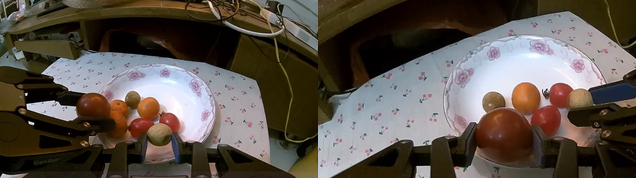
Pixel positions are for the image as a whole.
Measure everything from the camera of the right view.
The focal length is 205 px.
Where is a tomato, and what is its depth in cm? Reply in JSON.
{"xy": [503, 134], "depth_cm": 12.4}
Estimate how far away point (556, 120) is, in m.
0.19
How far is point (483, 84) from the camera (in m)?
0.25
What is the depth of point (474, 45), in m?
0.32
